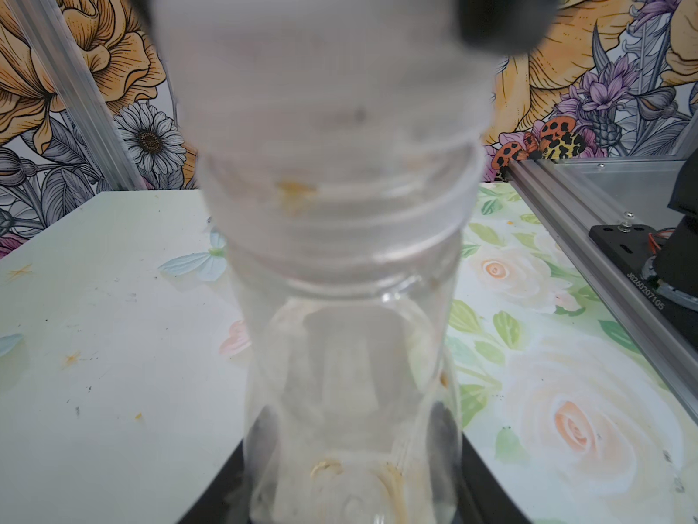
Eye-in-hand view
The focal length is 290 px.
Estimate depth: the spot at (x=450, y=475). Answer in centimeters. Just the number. 6.8
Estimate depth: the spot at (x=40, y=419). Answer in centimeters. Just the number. 23.4
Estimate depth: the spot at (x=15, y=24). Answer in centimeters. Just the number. 41.4
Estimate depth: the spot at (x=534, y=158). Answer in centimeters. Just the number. 51.8
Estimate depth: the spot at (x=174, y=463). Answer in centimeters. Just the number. 20.4
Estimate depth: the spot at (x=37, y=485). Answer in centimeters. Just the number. 20.1
